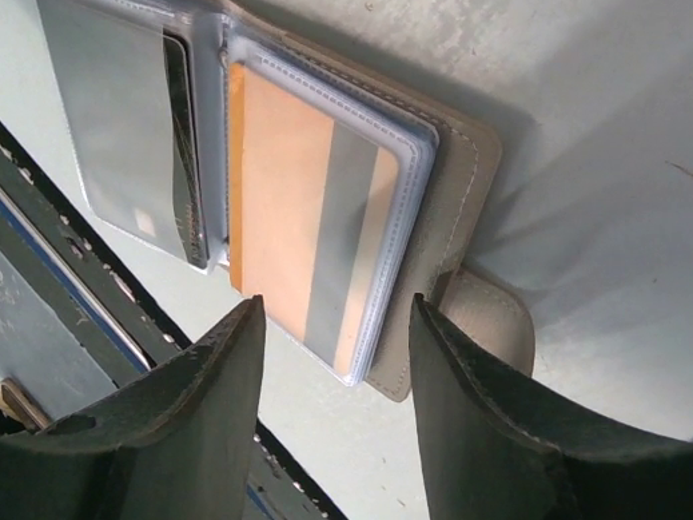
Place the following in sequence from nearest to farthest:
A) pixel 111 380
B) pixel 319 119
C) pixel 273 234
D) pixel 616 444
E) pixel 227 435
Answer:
pixel 616 444 < pixel 227 435 < pixel 319 119 < pixel 273 234 < pixel 111 380

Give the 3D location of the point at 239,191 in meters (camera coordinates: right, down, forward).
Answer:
(-0.031, -0.020, 0.166)

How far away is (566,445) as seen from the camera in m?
0.06

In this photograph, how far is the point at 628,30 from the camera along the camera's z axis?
9.6cm

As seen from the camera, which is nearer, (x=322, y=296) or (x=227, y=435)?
(x=227, y=435)

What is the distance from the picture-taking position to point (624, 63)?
99mm

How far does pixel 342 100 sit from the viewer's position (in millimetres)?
126

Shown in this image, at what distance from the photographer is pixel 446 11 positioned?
0.11m

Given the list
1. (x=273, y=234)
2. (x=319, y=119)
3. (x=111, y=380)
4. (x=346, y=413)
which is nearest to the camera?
(x=319, y=119)

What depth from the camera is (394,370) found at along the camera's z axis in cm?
17.7

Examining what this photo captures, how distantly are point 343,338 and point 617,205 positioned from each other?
0.286 ft

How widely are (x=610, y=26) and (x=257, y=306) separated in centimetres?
9.2

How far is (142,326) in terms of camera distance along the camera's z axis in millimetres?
307

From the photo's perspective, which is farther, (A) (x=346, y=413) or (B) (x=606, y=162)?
(A) (x=346, y=413)

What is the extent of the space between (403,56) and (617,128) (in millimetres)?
47

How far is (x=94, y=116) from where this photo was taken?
0.593 ft

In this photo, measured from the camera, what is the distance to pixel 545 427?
2.85 inches

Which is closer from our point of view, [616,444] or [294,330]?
[616,444]

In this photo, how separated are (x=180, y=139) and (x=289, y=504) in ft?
0.74

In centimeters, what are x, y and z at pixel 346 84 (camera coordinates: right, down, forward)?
(0.0, -3.9, 12.7)

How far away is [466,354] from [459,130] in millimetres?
48

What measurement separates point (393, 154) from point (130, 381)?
0.960 feet

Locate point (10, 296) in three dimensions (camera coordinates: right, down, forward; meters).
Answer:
(-0.258, 0.028, 0.437)
